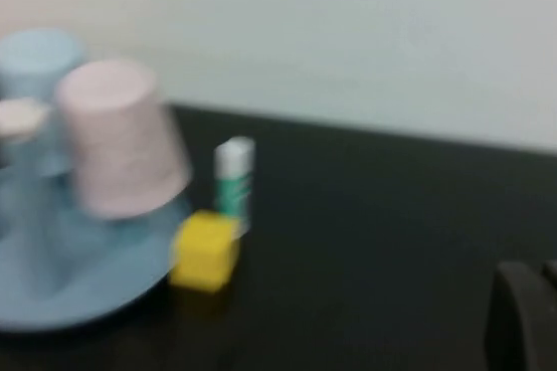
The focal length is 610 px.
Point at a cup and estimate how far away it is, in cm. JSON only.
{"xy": [131, 160], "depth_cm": 33.4}
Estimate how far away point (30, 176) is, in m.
0.33
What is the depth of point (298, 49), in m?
0.56
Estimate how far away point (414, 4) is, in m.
0.52
